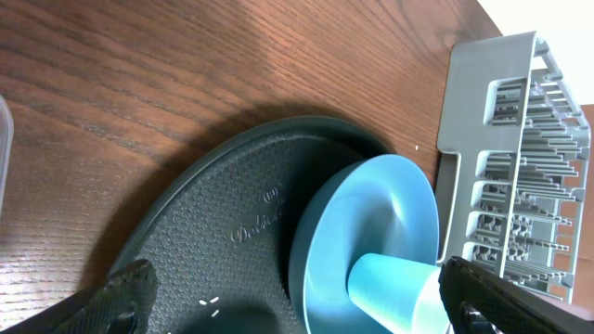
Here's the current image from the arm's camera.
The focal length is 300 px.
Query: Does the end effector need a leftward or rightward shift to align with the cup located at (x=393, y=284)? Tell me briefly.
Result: Right, I think.
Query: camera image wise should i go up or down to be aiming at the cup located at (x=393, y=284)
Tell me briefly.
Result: Down from the camera's view.
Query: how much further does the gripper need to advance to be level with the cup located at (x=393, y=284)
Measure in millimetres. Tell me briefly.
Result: Roughly 127 mm ahead of the tips.
